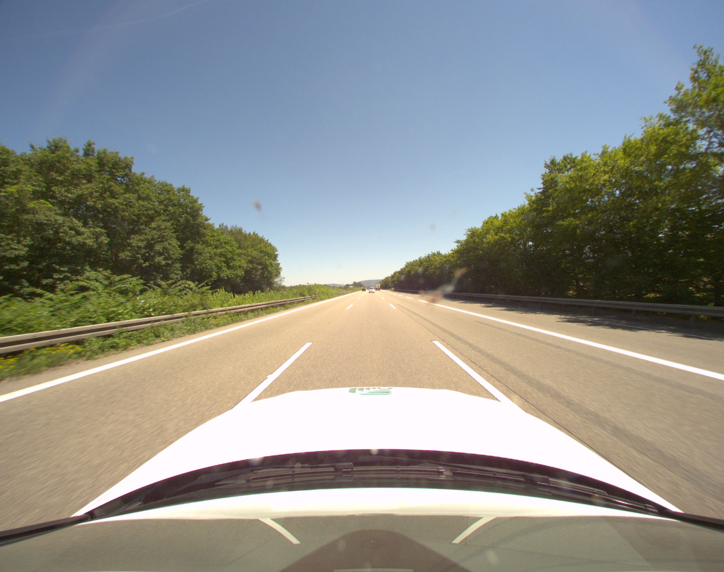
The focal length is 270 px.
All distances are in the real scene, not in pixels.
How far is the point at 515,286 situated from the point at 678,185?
16.6m

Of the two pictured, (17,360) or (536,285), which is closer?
(17,360)

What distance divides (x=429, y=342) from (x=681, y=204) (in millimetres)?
12535

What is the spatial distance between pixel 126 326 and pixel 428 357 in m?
8.33

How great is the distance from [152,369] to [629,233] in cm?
1981

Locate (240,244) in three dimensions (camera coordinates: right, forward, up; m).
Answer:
(-28.14, 60.44, 8.75)

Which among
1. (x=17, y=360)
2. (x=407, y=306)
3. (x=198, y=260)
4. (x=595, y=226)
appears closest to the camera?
(x=17, y=360)

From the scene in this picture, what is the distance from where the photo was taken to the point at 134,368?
210 inches

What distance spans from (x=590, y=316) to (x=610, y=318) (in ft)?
2.75

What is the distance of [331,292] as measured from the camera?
4661 cm

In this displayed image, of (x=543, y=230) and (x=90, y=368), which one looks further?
(x=543, y=230)

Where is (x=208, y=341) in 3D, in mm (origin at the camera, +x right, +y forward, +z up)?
(-4711, 8056, -1674)

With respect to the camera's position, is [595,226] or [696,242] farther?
[595,226]

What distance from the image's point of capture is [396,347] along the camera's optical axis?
22.1 feet

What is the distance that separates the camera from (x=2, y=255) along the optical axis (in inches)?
934

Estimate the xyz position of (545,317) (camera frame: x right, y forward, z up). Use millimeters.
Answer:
(8277, 12545, -1500)

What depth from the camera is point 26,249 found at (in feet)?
82.9

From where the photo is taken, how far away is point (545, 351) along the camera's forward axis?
6103mm

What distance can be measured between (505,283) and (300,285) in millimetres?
23177

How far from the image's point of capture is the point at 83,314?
24.4 ft

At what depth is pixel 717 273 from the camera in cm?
1039

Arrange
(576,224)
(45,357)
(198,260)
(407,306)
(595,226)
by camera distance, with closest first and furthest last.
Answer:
(45,357)
(595,226)
(576,224)
(407,306)
(198,260)

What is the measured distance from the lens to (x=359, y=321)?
12.1 meters
